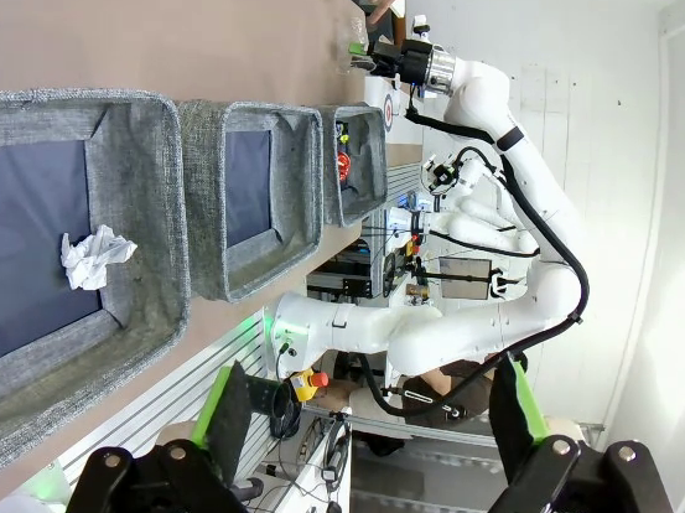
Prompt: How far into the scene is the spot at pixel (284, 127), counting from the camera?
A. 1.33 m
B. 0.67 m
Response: B

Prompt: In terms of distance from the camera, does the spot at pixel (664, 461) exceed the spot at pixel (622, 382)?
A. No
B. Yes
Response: A

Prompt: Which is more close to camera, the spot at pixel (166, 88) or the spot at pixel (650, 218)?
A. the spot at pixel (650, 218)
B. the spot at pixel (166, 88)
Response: B

